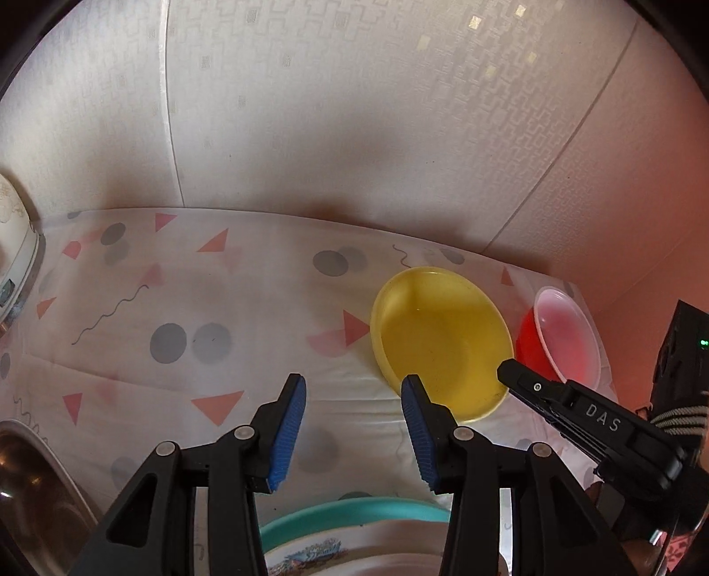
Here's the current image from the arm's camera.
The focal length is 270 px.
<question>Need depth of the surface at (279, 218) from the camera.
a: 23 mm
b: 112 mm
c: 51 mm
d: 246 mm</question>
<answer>d</answer>
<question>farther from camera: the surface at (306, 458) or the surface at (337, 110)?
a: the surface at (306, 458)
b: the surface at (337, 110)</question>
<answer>b</answer>
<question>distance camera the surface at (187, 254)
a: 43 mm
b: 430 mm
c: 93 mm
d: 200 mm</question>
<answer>d</answer>
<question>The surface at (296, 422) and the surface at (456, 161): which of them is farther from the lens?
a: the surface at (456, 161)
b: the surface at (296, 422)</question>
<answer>a</answer>
